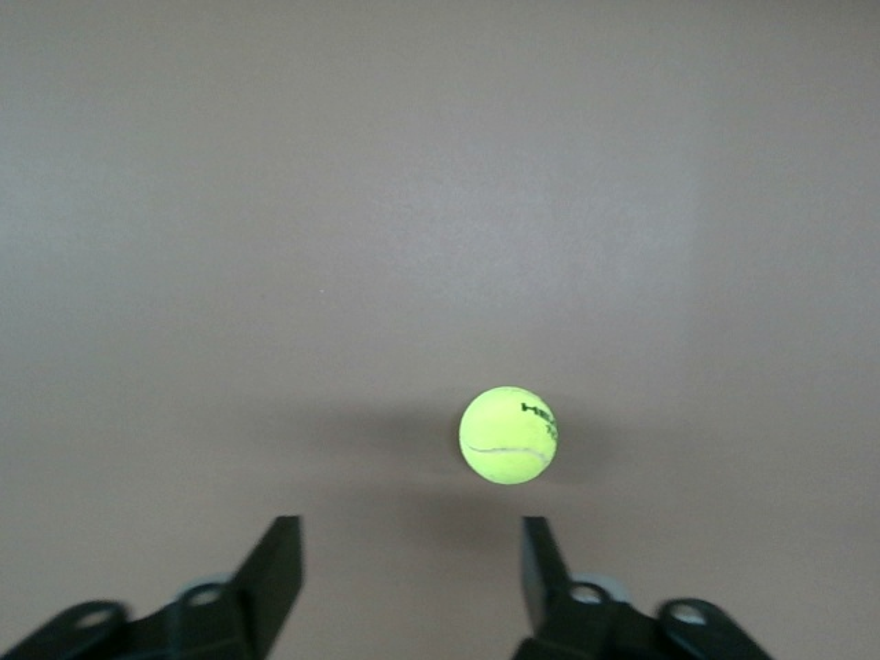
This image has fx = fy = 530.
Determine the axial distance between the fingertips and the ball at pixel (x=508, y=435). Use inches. About 6.8 inches.
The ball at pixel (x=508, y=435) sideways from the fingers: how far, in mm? Right 50 millimeters.
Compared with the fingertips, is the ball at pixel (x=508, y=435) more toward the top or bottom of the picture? Top.
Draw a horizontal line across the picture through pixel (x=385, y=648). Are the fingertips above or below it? Above.
